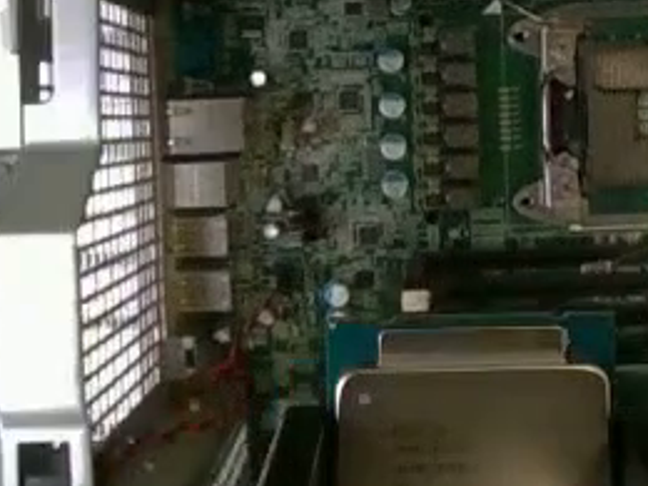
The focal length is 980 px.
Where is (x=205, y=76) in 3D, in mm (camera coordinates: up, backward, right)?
(57, -334, -40)

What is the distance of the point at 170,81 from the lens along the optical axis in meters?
0.321

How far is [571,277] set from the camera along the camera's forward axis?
0.331 meters

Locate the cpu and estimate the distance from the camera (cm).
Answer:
[474, 484], 14.0 cm

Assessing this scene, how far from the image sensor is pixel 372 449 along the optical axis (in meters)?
0.142

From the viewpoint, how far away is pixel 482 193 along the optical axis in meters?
0.333

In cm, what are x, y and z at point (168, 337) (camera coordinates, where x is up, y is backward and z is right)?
(-2.9, -31.5, -4.8)

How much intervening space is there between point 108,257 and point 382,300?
0.132m

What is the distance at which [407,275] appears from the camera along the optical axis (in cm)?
33.2

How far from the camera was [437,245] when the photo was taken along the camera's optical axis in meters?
0.336

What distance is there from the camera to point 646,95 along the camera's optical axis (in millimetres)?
321

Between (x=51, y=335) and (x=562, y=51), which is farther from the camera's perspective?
(x=562, y=51)

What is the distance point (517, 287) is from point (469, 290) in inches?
0.64

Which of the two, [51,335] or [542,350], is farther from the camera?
[51,335]

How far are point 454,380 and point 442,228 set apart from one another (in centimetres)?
19.8

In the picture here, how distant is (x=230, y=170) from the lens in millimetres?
315

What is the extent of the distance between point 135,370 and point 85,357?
0.225ft

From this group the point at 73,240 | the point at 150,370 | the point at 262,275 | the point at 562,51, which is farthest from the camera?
the point at 262,275
